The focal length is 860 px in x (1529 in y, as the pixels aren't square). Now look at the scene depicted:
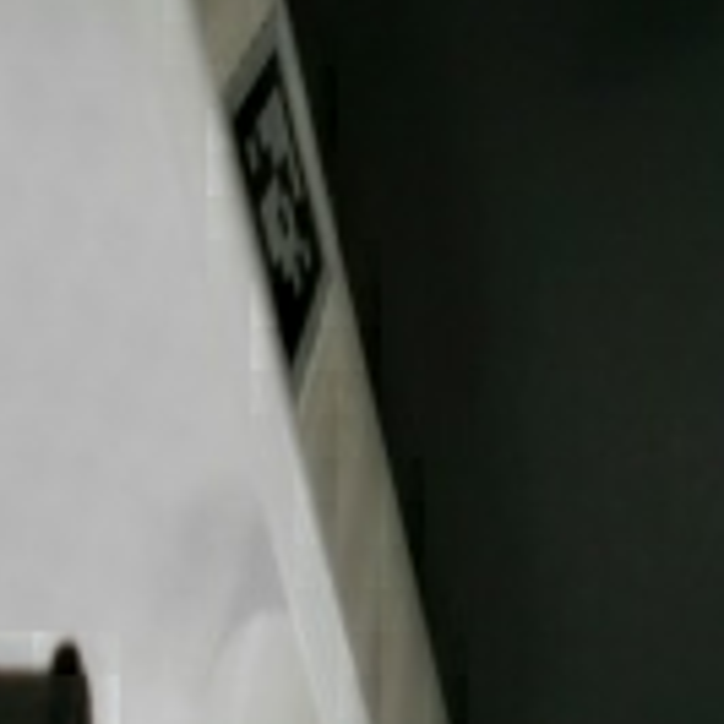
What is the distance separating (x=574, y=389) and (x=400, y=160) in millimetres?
35

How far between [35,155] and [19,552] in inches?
1.70

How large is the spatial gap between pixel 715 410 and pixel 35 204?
0.11 meters

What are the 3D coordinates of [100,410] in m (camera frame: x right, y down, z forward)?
(-0.044, 0.005, 0.147)

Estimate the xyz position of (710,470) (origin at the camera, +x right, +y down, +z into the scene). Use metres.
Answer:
(0.055, 0.010, 0.136)

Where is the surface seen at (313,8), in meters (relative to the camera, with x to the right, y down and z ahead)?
(-0.007, -0.030, 0.126)

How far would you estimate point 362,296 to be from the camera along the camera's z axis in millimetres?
137

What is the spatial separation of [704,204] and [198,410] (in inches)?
3.22

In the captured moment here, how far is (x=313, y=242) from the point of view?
4.97 inches

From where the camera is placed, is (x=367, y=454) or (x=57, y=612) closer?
(x=367, y=454)

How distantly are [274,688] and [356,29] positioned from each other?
61mm

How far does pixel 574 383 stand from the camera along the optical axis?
13.6 cm

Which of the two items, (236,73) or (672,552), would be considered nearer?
(236,73)

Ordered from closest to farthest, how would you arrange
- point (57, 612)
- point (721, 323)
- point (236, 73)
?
1. point (236, 73)
2. point (721, 323)
3. point (57, 612)

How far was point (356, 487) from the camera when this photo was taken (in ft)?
0.42

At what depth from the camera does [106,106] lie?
0.13m

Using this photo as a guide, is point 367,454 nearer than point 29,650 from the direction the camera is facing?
Yes

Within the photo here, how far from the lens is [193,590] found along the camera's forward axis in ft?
0.50

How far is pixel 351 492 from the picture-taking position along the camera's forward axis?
0.414 feet

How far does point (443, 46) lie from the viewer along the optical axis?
4.92 inches

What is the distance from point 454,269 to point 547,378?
18 mm

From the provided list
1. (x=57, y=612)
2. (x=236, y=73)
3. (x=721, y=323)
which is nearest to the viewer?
(x=236, y=73)

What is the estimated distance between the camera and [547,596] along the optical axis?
14.6 cm
